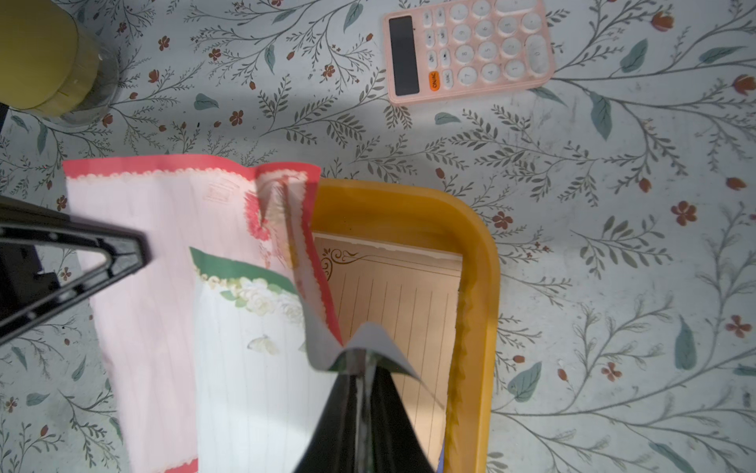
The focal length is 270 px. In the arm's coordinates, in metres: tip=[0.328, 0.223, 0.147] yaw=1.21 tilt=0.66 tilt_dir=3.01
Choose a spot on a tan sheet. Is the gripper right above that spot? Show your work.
Tan sheet: pixel (401, 311)
Going straight down, the gripper lands at: (395, 328)
Error right in the picture ≈ 0.005 m
Error up in the picture ≈ 0.013 m
Picture right, in the arm's axes = (cos(yaw), sin(yaw)) = (cos(1.21), sin(1.21)) = (0.353, 0.936)
Picture up, in the arm's axes = (-sin(yaw), cos(yaw)) = (-0.936, 0.353)
Move = error right * picture right + error up * picture up = 0.005 * (0.353, 0.936) + 0.013 * (-0.936, 0.353) = (-0.010, 0.009) m
Goal = tip + move = (0.328, 0.223) + (-0.010, 0.009) = (0.318, 0.232) m
Distance to move = sqrt((-0.010)^2 + 0.009^2) = 0.013 m
Lined up (within 0.02 m)? 0.013 < 0.02, so yes
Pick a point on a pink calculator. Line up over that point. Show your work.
Pink calculator: pixel (470, 49)
Going straight down, the gripper lands at: (395, 328)
Error right in the picture ≈ 0.069 m
Error up in the picture ≈ 0.224 m
Picture right, in the arm's axes = (cos(yaw), sin(yaw)) = (cos(1.21), sin(1.21)) = (0.353, 0.936)
Picture up, in the arm's axes = (-sin(yaw), cos(yaw)) = (-0.936, 0.353)
Move = error right * picture right + error up * picture up = 0.069 * (0.353, 0.936) + 0.224 * (-0.936, 0.353) = (-0.185, 0.144) m
Goal = tip + move = (0.328, 0.223) + (-0.185, 0.144) = (0.143, 0.367) m
Distance to move = sqrt((-0.185)^2 + 0.144^2) = 0.234 m
Lined up before the move (within 0.02 m)? 0.234 >= 0.02, so no
